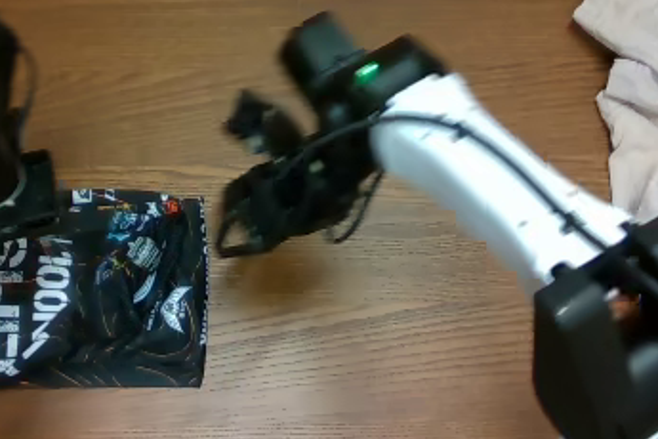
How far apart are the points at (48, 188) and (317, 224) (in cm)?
22.9
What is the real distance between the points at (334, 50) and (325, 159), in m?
0.088
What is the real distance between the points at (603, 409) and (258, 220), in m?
0.330
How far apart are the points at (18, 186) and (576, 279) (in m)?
0.436
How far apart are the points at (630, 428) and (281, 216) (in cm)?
32.0
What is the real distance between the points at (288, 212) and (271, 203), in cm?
1.7
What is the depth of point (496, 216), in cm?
51.2
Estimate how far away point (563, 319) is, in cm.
44.9
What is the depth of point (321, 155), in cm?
71.6
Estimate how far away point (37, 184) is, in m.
0.730
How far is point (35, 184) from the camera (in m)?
0.730
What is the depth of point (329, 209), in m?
0.741
